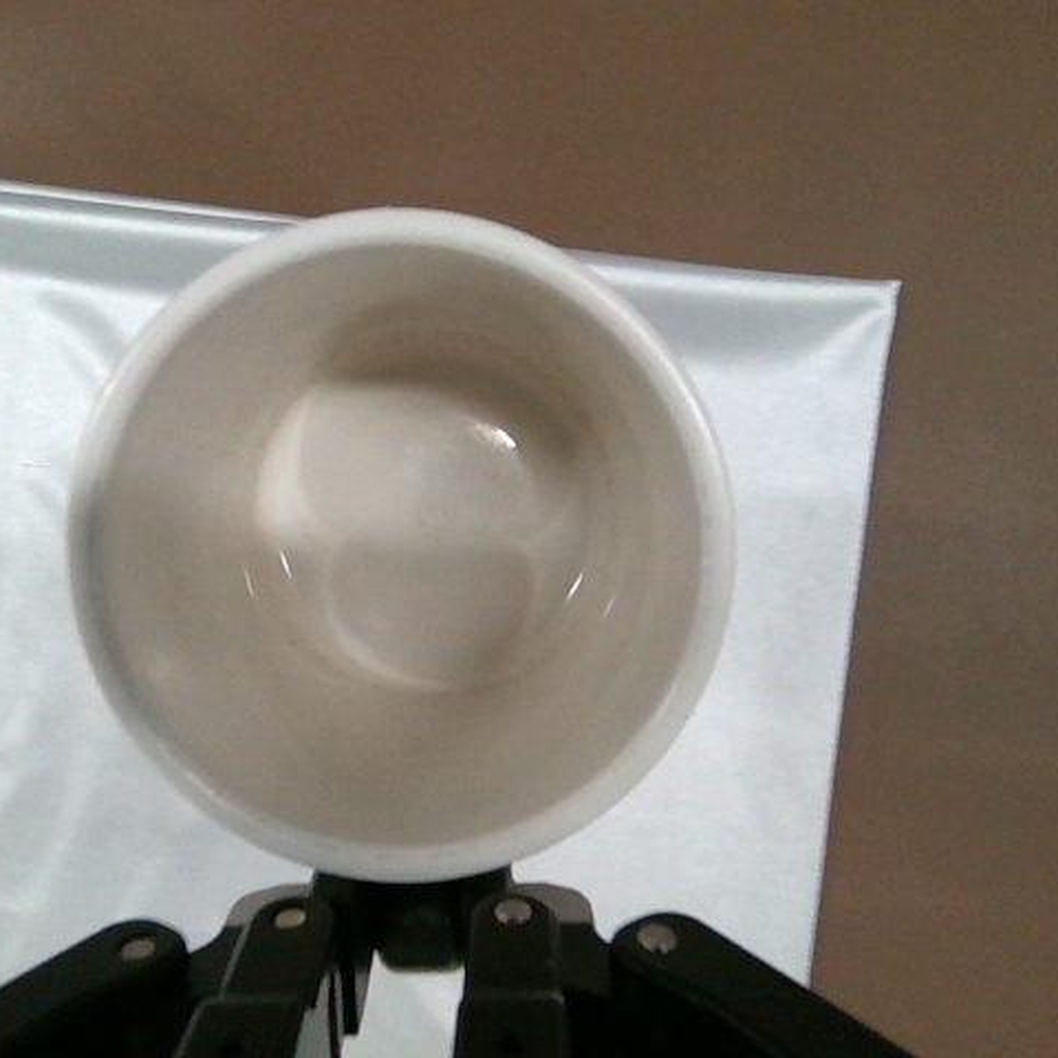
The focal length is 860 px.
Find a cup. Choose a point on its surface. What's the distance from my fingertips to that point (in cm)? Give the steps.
Where the fingertips would meet: at (423, 843), depth: about 16.4 cm
Cup: at (402, 516), depth: about 20.0 cm
Ahead = object depth - fingertip depth = 20.0 - 16.4 = 3.6 cm
Right of the fingertips: about -0.7 cm
Down from the fingertips: about -6.3 cm
Total distance = sqrt(ahead^2 + right^2 + down^2) = sqrt(3.6^2 + (-0.7)^2 + (-6.3)^2) = 7.3 cm
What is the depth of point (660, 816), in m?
0.381
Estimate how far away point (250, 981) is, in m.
0.101
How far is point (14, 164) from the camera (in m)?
0.406
